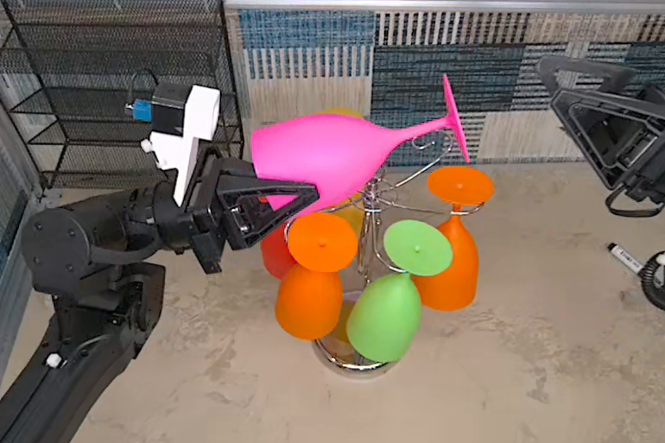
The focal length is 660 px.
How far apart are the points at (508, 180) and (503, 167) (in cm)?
3.9
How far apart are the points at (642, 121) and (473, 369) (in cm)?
60.0
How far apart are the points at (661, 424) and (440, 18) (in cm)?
68.7
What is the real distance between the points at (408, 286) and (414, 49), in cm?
50.9
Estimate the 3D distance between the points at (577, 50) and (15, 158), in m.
1.00
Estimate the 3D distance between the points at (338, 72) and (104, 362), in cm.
72.1
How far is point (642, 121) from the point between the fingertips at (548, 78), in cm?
7.8
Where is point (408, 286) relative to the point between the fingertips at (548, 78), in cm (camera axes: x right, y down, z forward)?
-7.8, 17.6, 23.4
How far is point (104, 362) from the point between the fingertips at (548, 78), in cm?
41.7
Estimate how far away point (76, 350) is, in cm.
52.0
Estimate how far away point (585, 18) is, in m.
1.05
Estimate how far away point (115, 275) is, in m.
0.54
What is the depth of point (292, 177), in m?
0.53
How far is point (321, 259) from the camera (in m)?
0.69
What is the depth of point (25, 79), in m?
1.10
